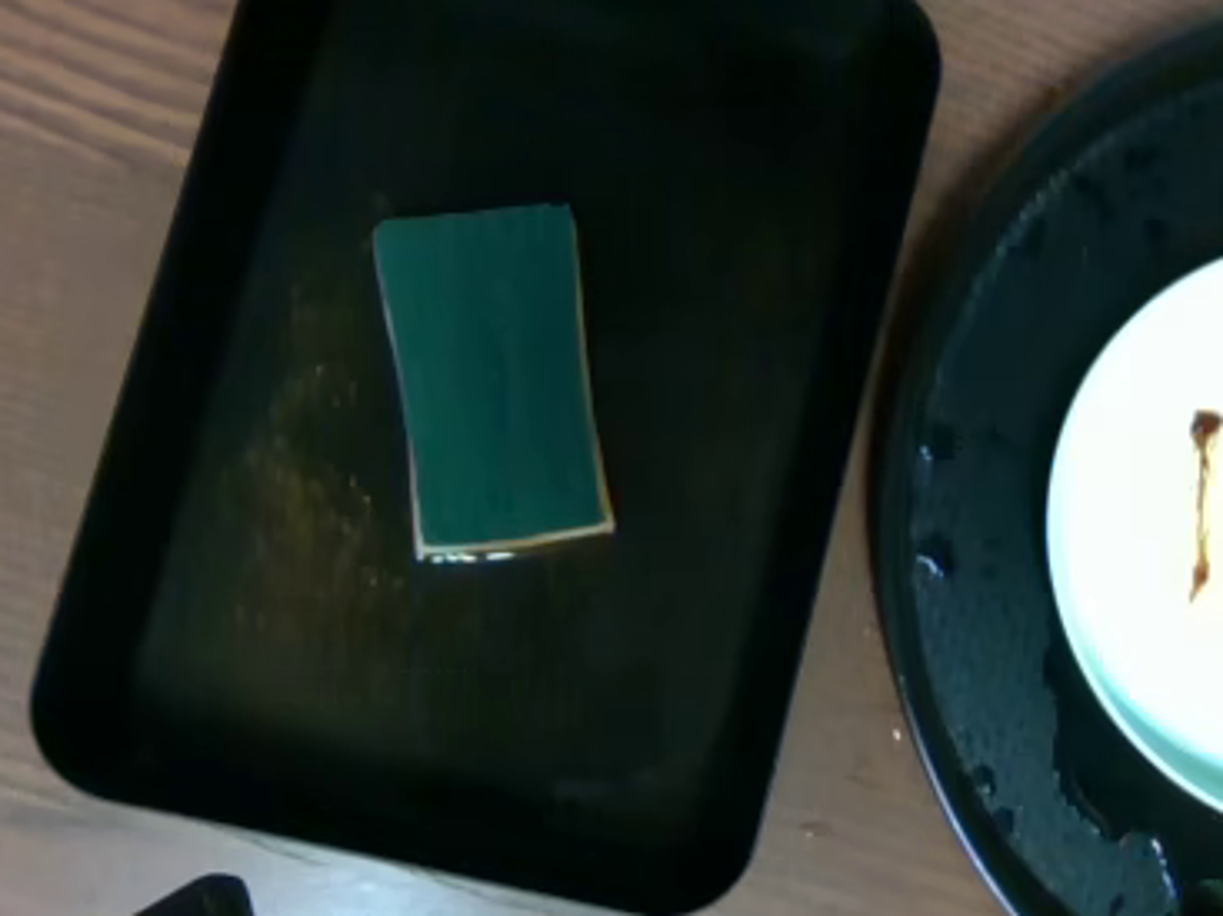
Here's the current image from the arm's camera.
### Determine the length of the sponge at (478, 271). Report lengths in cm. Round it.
9 cm

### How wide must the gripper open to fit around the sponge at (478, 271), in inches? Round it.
2 in

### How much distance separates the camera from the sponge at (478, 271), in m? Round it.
0.29 m

